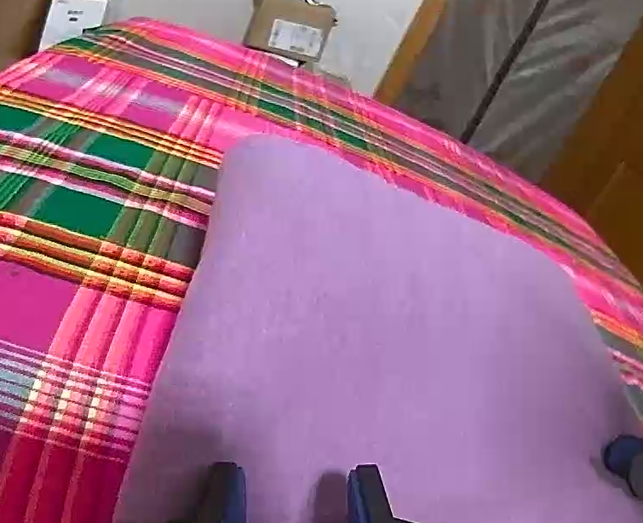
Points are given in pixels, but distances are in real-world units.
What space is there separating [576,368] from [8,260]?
0.810 ft

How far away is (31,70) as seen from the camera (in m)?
0.34

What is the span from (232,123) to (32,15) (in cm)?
109.9

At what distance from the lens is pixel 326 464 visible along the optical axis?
0.13m

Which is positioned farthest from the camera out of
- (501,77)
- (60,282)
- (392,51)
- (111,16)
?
(501,77)

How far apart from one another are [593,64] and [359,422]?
81.32 inches

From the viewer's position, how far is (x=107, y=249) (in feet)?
0.69

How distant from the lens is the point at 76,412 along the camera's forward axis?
140 mm

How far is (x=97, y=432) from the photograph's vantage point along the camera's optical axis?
138 mm

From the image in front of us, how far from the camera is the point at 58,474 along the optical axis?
4.74 inches

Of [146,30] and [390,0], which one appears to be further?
[390,0]

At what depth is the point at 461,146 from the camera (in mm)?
751

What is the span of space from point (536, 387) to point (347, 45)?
1385 millimetres

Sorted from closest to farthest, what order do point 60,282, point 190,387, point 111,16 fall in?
1. point 190,387
2. point 60,282
3. point 111,16

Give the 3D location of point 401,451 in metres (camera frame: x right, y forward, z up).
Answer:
(0.024, 0.147, -0.056)

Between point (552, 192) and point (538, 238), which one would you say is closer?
point (538, 238)

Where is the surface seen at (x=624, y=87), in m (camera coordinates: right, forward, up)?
(1.106, 1.634, 0.682)

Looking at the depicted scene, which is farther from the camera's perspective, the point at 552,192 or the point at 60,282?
the point at 552,192

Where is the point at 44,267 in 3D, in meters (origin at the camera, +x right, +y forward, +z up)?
(-0.107, 0.184, 0.001)

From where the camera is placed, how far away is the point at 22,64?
0.34 m

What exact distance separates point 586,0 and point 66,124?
1952 millimetres

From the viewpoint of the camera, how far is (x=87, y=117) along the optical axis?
30.7cm

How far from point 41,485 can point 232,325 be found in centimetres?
7.2
